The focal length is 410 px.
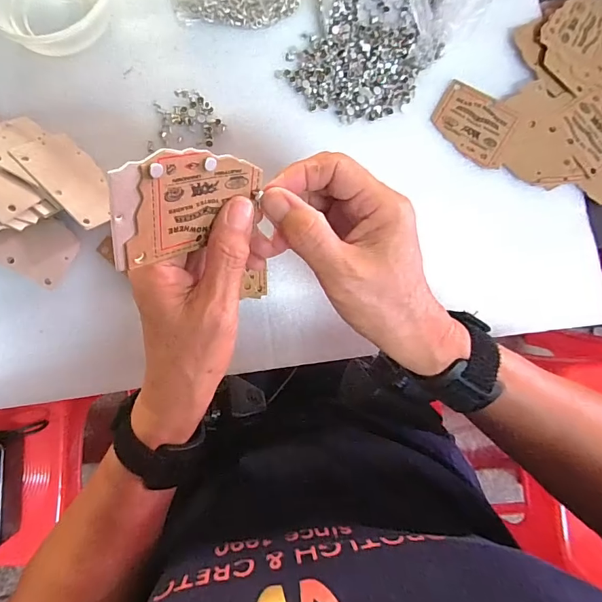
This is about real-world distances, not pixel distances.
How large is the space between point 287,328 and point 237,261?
0.446ft

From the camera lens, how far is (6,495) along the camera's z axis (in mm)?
519

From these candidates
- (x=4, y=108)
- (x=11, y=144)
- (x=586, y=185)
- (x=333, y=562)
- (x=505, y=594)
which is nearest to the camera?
(x=505, y=594)

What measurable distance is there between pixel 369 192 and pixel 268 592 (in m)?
0.207

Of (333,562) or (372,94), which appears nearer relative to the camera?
(333,562)

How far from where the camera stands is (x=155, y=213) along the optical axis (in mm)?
184

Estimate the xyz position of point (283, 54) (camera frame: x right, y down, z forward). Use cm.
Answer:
(-1.6, -21.6, 33.4)

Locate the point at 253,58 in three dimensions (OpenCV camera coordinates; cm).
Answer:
(-4.3, -21.3, 33.0)

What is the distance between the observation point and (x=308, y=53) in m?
0.334

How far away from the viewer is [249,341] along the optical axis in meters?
0.333

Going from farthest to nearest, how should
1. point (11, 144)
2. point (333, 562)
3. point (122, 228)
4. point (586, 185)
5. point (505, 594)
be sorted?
point (586, 185)
point (11, 144)
point (333, 562)
point (505, 594)
point (122, 228)

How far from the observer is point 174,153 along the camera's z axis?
17.6 centimetres

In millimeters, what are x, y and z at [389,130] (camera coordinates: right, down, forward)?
(72, -148, 351)

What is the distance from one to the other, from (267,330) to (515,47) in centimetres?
32.6

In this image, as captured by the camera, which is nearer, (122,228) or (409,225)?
(122,228)

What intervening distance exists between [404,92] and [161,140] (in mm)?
211

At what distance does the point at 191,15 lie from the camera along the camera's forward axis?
31.5 cm

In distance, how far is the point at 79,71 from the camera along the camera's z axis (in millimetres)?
308

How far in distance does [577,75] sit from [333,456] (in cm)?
37.8

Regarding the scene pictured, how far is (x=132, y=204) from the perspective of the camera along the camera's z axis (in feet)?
0.568

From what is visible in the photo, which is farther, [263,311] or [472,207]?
[472,207]

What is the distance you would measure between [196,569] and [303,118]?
0.330m

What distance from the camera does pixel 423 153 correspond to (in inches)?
14.09
